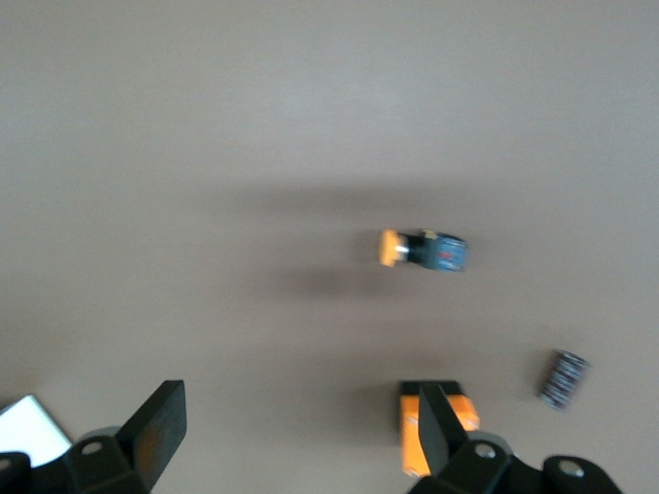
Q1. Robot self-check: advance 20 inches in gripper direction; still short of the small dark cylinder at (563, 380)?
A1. Nope

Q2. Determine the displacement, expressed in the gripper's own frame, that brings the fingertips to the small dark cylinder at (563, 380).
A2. 10.9 inches to the right; 4.8 inches down; 10.7 inches forward

